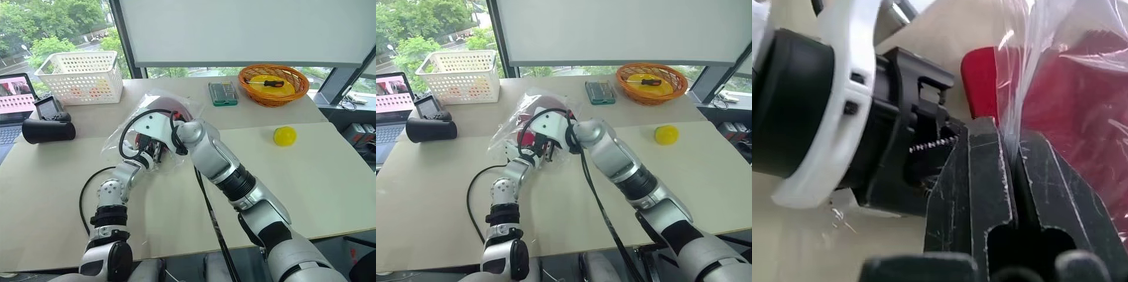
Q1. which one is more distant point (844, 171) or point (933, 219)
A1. point (844, 171)

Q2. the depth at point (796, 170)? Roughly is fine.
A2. approximately 13 centimetres

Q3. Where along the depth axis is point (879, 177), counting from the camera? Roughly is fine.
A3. approximately 14 centimetres

